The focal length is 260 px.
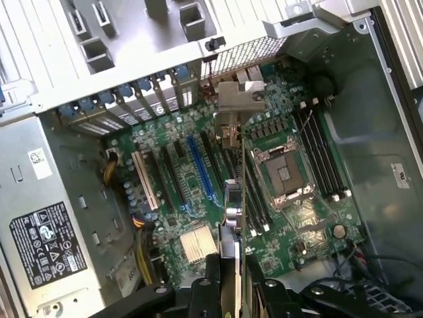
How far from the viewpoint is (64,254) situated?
22.8 centimetres

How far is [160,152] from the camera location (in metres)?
0.386

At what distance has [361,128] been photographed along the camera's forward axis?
13.05 inches

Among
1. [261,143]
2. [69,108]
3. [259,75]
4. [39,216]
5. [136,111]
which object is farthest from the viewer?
[261,143]

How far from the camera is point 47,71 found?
40.1cm

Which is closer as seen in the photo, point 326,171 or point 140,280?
point 140,280

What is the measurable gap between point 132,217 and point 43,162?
0.149 metres

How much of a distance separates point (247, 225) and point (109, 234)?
19.5 centimetres

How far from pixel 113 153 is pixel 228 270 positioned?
0.851 ft

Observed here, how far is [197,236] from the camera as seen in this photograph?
0.378 meters

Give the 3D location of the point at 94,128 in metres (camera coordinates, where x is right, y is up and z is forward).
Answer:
(-0.144, 0.041, 0.322)

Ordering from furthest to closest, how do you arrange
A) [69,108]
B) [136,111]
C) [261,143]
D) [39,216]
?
[261,143] > [136,111] > [69,108] > [39,216]

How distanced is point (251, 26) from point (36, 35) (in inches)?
14.04

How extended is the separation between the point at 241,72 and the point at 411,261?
0.327 metres

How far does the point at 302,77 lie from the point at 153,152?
25.7 centimetres

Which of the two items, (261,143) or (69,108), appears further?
(261,143)

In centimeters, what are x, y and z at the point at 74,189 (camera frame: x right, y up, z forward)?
(-13.2, -2.6, 25.0)

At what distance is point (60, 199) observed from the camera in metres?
0.230

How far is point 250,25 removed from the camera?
9.53 inches

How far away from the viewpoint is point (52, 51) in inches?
15.88

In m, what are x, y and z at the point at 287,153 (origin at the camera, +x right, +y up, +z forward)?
(0.117, 0.013, 0.396)

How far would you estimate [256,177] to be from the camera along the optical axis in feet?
1.278

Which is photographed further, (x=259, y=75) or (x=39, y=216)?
(x=259, y=75)
